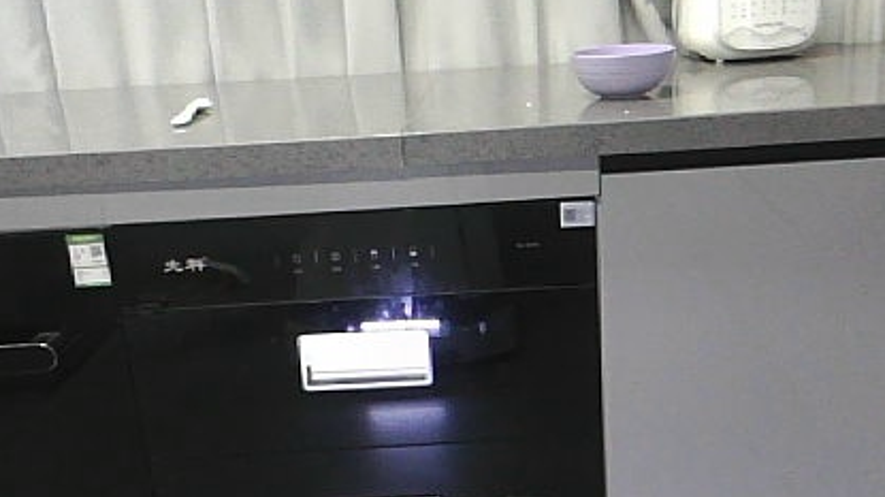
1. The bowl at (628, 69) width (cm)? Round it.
around 7 centimetres
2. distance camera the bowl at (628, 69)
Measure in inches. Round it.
around 53 inches
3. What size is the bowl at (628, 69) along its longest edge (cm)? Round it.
around 12 centimetres
